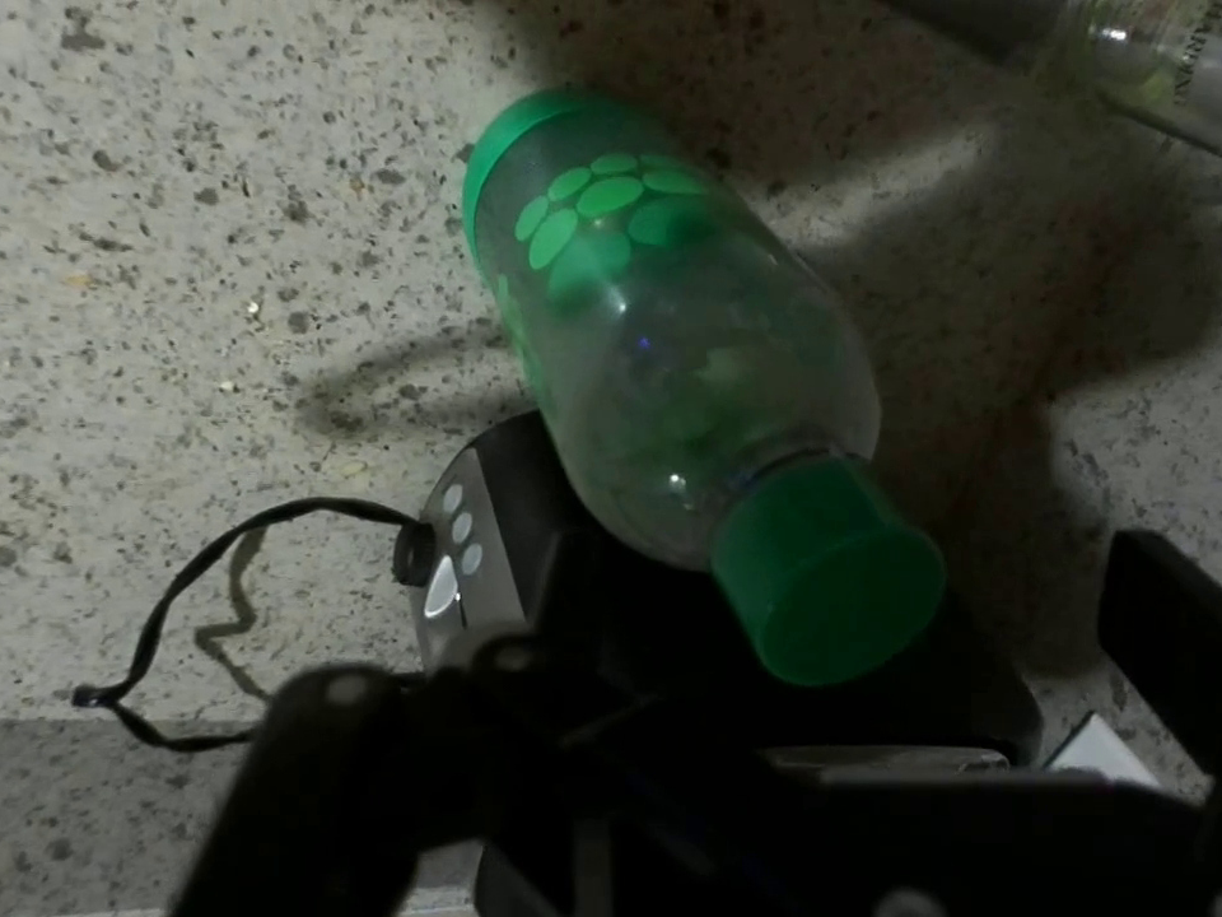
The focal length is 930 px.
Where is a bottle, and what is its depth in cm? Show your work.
Position in the image: (680, 329)
Edge pixels: (557, 446), (847, 318)
Size in the image = sqrt((847 - 557)**2 + (446 - 318)**2) = 317 px
Actual size ~ 7.7 cm
Depth = focal length * actual size / size in the image = 930 * 7.7 / 317 = 22.6 cm
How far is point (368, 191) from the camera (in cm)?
35.4
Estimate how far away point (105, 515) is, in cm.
39.4
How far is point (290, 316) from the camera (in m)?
0.37
